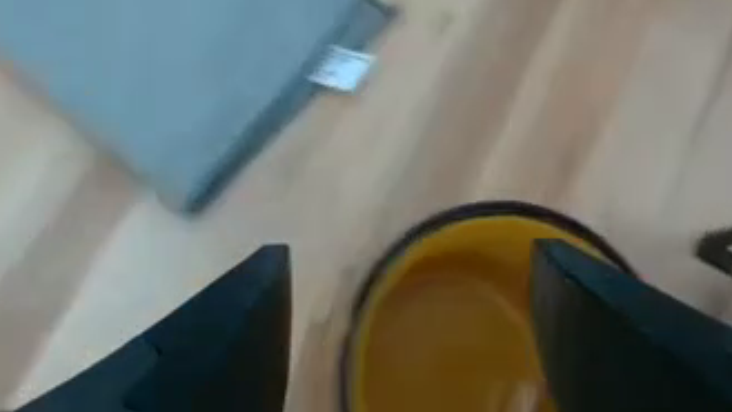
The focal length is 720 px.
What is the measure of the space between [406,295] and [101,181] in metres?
0.145

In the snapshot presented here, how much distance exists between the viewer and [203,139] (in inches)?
12.27

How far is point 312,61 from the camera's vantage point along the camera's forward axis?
33.5cm

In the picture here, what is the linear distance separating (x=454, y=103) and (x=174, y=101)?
13.5cm

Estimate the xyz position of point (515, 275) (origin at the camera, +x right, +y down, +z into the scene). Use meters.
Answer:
(0.066, 0.030, 0.326)

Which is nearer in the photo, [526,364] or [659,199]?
[526,364]

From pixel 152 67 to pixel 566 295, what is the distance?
0.856ft

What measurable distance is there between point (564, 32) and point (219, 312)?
332 mm

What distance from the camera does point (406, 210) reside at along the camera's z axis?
0.340 m

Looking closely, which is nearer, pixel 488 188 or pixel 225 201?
pixel 225 201

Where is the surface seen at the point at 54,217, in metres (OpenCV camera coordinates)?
(-0.136, 0.005, 0.310)

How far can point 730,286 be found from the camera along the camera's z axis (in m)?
0.363

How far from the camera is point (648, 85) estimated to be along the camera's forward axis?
0.377 metres

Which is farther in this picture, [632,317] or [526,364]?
[526,364]

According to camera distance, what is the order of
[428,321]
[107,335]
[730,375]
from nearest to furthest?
[730,375] < [107,335] < [428,321]

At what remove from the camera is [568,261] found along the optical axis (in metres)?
0.098

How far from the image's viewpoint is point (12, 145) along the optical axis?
1.024 ft

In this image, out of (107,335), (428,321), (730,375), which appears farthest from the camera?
(428,321)

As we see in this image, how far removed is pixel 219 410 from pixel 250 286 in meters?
0.022

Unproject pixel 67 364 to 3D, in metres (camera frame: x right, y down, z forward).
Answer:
(-0.125, 0.066, 0.302)

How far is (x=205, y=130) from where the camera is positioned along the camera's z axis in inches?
12.32

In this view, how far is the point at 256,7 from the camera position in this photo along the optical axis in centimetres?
32.9

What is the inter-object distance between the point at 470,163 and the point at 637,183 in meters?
0.087
